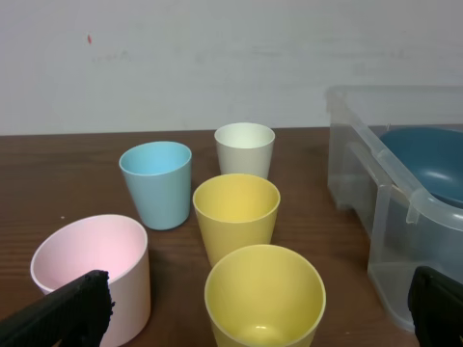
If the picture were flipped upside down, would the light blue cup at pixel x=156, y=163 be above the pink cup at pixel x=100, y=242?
no

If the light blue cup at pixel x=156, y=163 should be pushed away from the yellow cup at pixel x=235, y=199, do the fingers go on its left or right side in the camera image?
right

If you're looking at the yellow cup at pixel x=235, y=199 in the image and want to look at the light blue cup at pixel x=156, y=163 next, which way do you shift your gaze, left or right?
left

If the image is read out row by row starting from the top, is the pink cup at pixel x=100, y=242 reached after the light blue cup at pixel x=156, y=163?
yes

